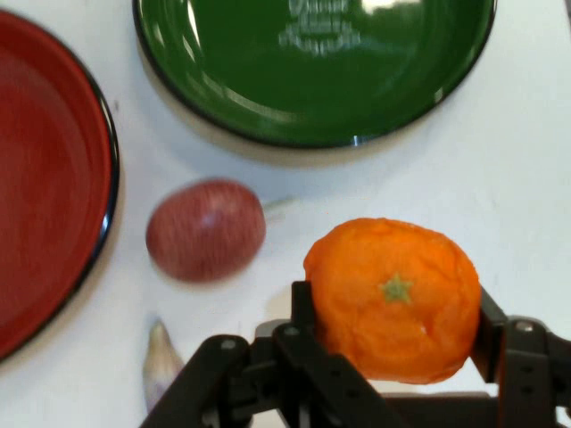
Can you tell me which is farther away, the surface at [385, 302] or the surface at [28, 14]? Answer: The surface at [28, 14]
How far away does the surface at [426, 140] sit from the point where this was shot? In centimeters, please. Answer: Roughly 34.6 centimetres
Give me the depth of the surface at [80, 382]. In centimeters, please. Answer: Roughly 31.6 centimetres
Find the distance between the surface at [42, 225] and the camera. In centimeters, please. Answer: Roughly 33.2 centimetres
